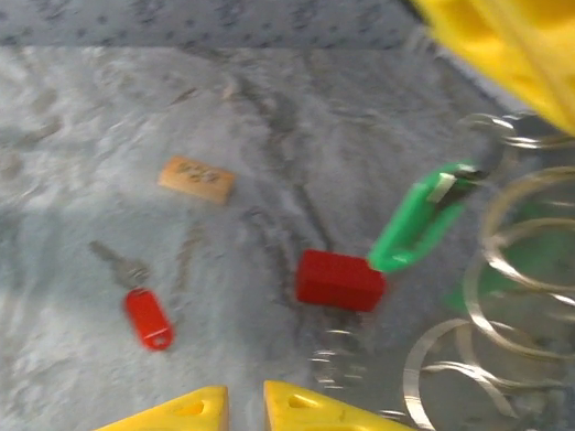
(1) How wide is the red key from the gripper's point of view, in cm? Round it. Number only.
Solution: 2
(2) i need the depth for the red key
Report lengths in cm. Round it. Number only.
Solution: 29
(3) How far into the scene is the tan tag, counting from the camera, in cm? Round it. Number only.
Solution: 38
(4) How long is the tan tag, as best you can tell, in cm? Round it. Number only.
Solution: 6
